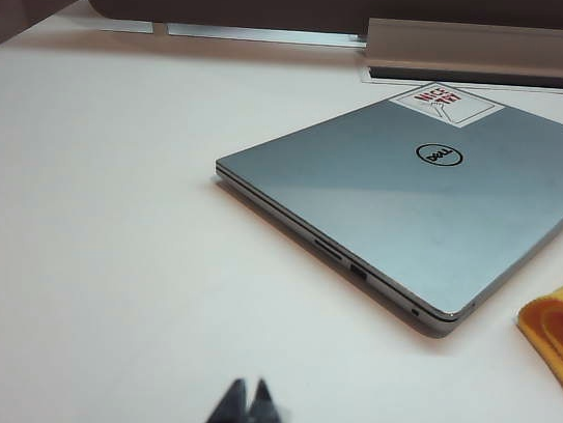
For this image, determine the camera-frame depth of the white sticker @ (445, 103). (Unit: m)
The white sticker @ (445, 103) sits about 0.509 m away.

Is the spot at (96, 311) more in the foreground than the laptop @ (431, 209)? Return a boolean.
true

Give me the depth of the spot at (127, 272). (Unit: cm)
Estimated at 30.8 cm.

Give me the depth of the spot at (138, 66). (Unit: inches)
24.5 in, roughly.

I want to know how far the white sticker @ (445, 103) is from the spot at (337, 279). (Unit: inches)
Roughly 11.6 in.

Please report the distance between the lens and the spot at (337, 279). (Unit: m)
0.309 m, roughly.

